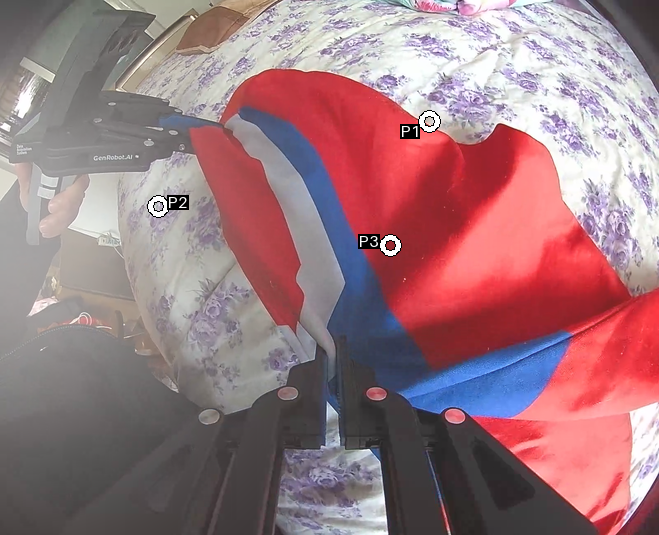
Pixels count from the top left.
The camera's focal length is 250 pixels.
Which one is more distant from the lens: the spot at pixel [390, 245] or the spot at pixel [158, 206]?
spot at pixel [158, 206]
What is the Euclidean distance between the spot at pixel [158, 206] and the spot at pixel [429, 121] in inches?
11.7
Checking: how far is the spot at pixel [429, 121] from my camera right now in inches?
6.1
